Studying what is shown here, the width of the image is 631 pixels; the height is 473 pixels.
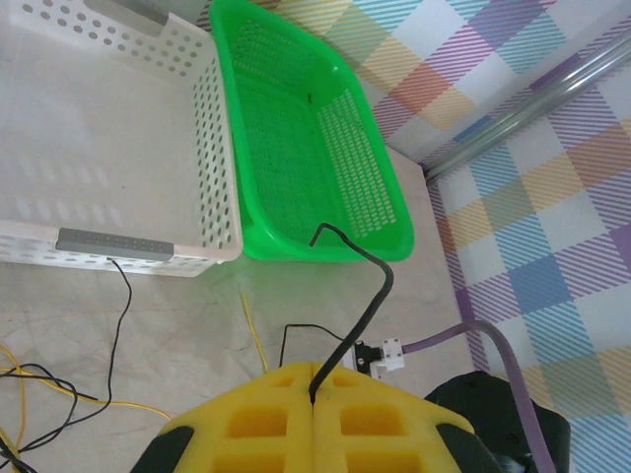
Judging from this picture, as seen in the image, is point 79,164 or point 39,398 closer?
point 39,398

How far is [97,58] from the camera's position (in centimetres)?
43.7

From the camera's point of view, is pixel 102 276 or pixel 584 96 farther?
pixel 584 96

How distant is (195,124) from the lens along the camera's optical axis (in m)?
0.471

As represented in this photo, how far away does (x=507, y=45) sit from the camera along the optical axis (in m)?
0.665

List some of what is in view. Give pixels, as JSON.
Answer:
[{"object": "black cable", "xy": [370, 311]}]

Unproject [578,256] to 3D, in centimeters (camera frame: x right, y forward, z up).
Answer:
(45.7, 65.2, -3.2)

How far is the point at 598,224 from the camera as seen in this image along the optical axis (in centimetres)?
64.1

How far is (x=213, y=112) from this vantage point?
1.437 ft

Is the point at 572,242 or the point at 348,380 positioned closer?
the point at 348,380

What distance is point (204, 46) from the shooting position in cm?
46.0

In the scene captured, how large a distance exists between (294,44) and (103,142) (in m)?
0.329

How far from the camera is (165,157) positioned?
0.437 m

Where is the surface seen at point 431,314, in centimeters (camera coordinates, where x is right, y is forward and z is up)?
(20.4, 65.0, -13.0)

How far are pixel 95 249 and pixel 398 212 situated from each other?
1.263 ft

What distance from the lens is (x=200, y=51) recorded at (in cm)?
46.6

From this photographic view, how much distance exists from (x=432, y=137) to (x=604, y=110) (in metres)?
0.306

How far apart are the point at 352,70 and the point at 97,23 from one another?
0.414m
